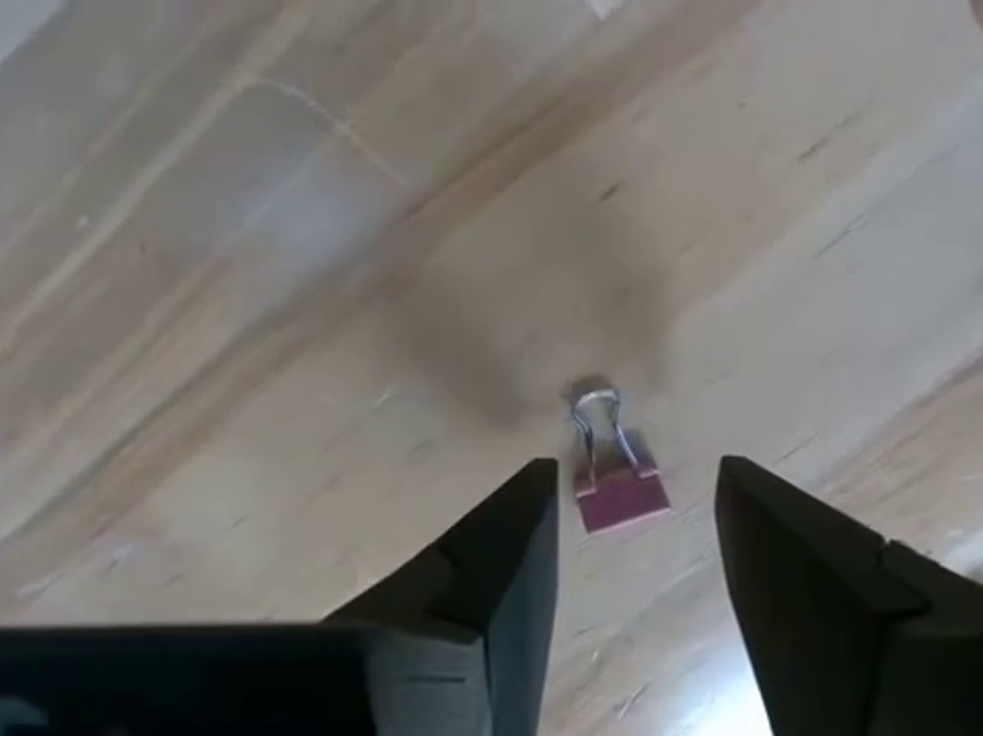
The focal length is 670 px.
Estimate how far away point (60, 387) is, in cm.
9.8
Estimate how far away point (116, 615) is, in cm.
11.0
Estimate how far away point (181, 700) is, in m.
0.035
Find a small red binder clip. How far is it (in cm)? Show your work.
Pixel: (620, 486)
Edge pixels: (586, 392), (629, 521)
Size in the image = sqrt((629 - 586)^2 + (521 - 392)^2) = 136 px
Physical size: about 2.5 cm
Depth = focal length * physical size / size in the image = 670 * 2.5 / 136 = 12.3 cm
